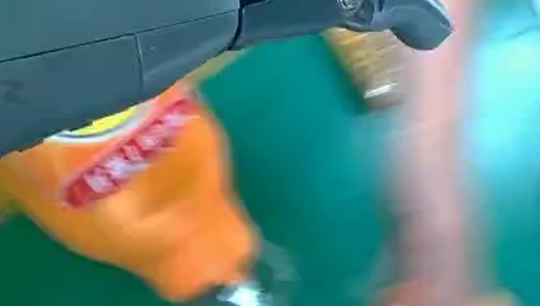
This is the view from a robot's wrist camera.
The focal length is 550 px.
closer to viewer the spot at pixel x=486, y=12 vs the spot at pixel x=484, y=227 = The spot at pixel x=484, y=227.
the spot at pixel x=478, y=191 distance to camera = 42.9 centimetres.
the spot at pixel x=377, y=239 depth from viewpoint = 34.2 centimetres.
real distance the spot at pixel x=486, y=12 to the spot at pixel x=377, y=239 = 27.4 centimetres.
